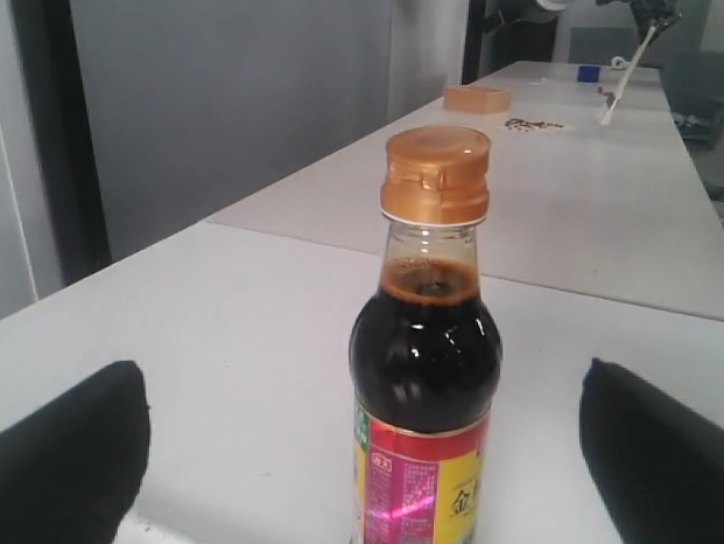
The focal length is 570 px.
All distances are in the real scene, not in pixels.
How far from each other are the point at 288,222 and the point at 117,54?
496mm

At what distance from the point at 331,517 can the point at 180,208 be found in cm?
97.6

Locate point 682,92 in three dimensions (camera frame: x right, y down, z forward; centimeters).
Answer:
(121.2, -67.8, 217.1)

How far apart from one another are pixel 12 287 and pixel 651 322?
94.9 centimetres

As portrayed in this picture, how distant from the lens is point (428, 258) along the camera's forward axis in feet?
0.709

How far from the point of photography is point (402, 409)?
223 mm

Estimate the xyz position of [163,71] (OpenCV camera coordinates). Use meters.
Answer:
(-0.386, -0.390, 1.110)

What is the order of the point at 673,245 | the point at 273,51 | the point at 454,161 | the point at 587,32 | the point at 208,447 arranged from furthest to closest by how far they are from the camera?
1. the point at 587,32
2. the point at 273,51
3. the point at 673,245
4. the point at 208,447
5. the point at 454,161

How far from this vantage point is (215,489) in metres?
0.369

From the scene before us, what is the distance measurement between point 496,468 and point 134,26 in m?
0.997

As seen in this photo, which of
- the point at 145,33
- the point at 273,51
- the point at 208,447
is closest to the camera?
the point at 208,447

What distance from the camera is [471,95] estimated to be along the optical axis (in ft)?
4.943

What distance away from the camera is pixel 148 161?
3.646 ft

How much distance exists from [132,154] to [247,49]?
0.426 meters

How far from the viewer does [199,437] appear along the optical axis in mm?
413

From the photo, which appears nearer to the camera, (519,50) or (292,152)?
(292,152)

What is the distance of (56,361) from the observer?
0.508 metres

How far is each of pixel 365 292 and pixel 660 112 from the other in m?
1.302

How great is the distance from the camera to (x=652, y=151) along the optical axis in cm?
117.6

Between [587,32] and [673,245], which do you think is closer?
[673,245]

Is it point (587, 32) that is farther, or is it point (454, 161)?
point (587, 32)

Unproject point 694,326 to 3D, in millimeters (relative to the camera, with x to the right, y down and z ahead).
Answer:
(328, 53, 576)

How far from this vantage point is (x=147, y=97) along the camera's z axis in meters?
1.082
